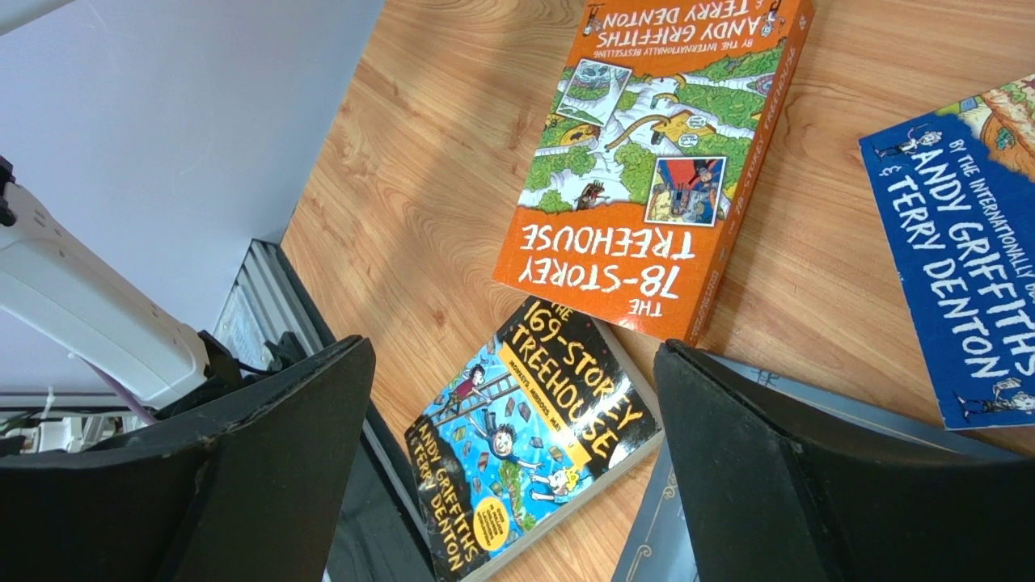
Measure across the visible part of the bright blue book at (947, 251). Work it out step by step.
Real size ≈ 13.1 cm
Endpoints: (947, 107), (947, 428)
Size in the image = 428 - 107 = 321 px
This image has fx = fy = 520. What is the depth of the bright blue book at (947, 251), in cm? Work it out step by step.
Depth = focal length × real size / size in the image = 520 × 13.1 / 321 = 21.2 cm
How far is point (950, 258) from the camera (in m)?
0.205
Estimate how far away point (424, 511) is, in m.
0.386
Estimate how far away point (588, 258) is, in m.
0.306
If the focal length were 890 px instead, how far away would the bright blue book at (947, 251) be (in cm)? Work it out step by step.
Depth = focal length × real size / size in the image = 890 × 13.1 / 321 = 36.3 cm
